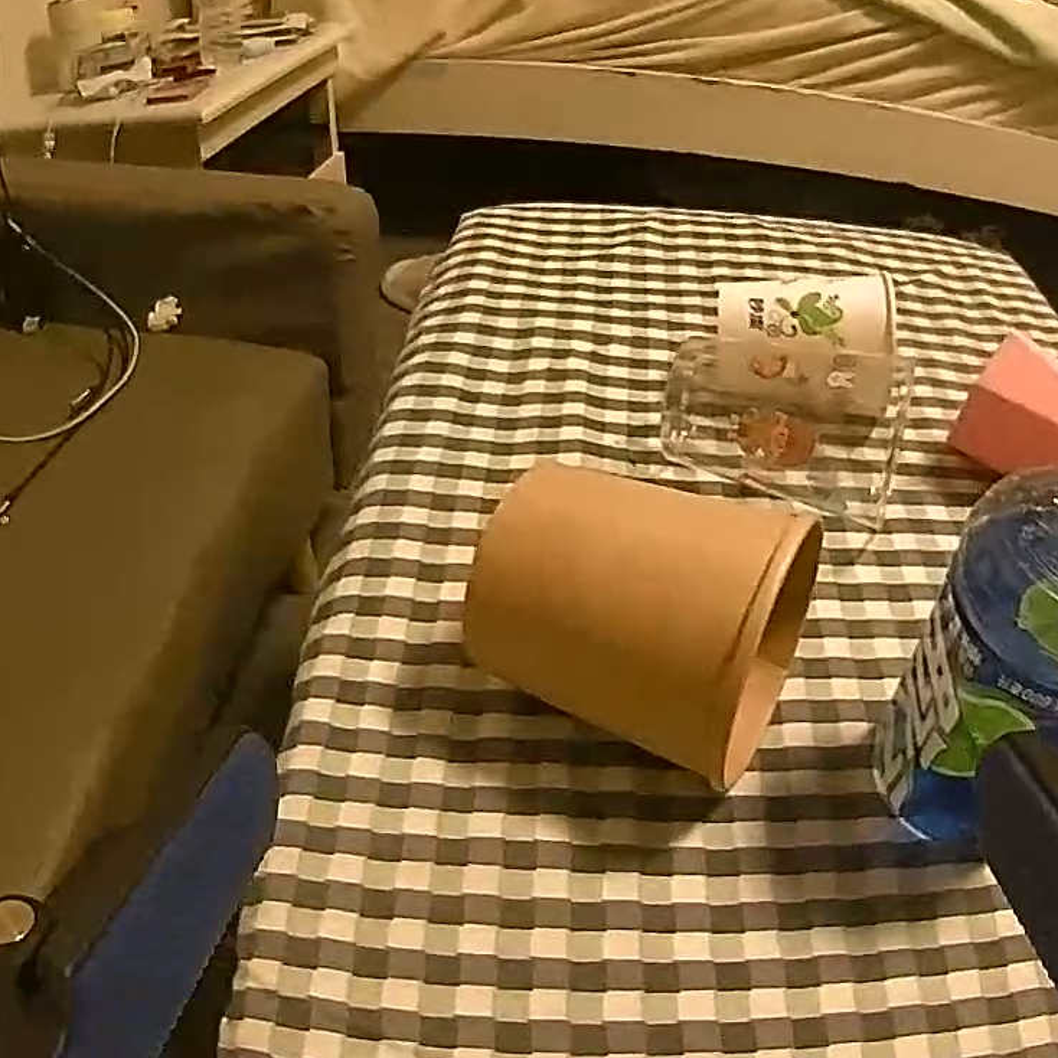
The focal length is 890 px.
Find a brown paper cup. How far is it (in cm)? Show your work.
Pixel: (643, 620)
Edges: (598, 728), (668, 487)
Span in pixels = sqrt((668 - 598)^2 + (728 - 487)^2) = 251 px
True span: about 7.3 cm
Depth = focal length * true span / span in pixels = 890 * 7.3 / 251 = 25.9 cm
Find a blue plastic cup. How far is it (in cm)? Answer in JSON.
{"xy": [1039, 649], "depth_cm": 20.3}
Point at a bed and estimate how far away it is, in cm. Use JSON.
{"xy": [802, 36], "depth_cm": 130.0}
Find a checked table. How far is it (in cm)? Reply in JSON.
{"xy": [658, 944], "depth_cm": 23.1}
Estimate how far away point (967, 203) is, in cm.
158.9
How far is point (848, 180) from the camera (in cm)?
158.5
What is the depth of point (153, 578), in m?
0.60
